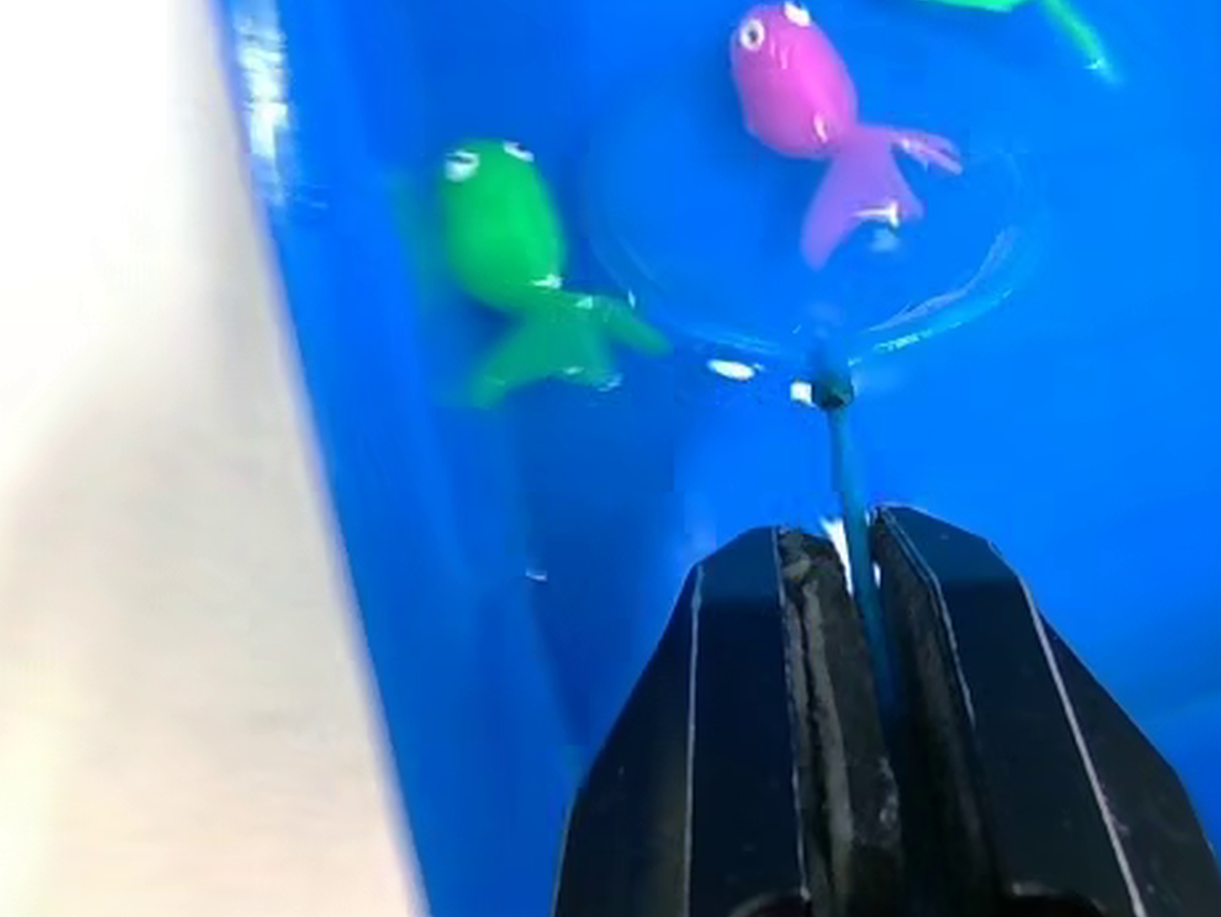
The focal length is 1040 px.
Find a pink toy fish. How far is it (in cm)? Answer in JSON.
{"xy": [796, 91], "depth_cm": 15.3}
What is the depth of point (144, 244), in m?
0.160
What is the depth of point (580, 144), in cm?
15.6
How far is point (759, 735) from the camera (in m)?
0.064
